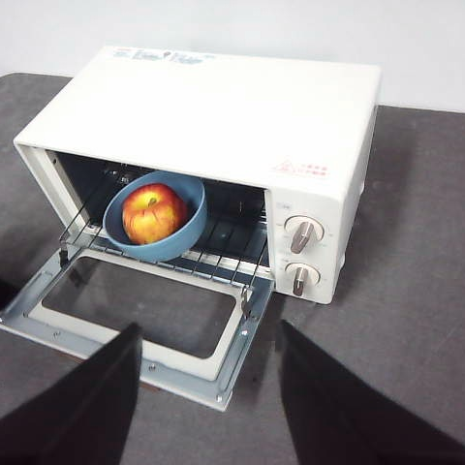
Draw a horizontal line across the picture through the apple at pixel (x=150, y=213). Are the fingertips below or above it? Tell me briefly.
In the picture, the fingertips are below the apple at pixel (x=150, y=213).

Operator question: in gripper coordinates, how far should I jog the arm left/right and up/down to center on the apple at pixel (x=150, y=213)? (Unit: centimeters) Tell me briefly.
You'd move 5.9 cm to the left and 7.7 cm down.

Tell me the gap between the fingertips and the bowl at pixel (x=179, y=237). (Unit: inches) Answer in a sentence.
The bowl at pixel (x=179, y=237) lies roughly 12.6 in from the fingertips.

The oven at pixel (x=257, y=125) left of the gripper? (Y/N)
N

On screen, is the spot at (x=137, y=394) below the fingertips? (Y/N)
Y.

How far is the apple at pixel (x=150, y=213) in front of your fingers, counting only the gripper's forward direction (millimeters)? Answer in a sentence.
In the gripper's forward direction, the gap from the tips to the apple at pixel (x=150, y=213) measures 332 mm.

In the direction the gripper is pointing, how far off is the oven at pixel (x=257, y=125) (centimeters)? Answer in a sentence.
The axial distance from the jaws to the oven at pixel (x=257, y=125) is 34.0 cm.

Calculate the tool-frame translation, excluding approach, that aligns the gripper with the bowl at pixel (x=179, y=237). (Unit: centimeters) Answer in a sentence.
It's 2.7 cm to the left and 9.4 cm down in the gripper's frame.

